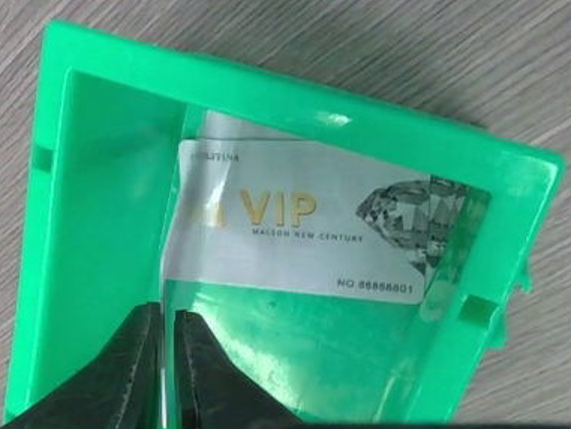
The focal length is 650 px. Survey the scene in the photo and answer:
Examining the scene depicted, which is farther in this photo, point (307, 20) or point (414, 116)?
point (307, 20)

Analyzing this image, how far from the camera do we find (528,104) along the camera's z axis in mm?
206

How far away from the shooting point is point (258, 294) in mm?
242

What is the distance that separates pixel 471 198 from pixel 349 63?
0.186 feet

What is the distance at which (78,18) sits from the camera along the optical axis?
0.773 ft

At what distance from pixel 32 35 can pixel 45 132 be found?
0.332 feet

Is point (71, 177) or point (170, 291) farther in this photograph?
point (170, 291)

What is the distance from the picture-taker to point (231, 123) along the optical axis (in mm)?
226

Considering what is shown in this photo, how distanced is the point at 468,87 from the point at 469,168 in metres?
0.08

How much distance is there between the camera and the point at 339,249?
22.8 cm

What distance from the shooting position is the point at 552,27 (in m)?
0.20

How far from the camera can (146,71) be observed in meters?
0.15

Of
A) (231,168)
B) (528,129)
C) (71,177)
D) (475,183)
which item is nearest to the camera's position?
(475,183)

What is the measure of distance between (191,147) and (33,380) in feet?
0.32

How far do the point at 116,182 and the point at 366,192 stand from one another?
0.08 metres

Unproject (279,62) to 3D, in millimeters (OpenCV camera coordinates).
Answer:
(-3, -50, 221)

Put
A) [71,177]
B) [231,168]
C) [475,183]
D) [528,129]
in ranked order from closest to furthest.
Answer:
[475,183] → [71,177] → [528,129] → [231,168]

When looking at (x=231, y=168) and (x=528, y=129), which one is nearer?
(x=528, y=129)

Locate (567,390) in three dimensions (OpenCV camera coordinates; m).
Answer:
(0.090, 0.058, 0.225)

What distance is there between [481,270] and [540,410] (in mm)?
111

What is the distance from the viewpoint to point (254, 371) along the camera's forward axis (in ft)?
0.83

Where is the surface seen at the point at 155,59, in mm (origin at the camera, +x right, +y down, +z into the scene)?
(-31, -36, 149)

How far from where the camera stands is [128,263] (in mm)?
224
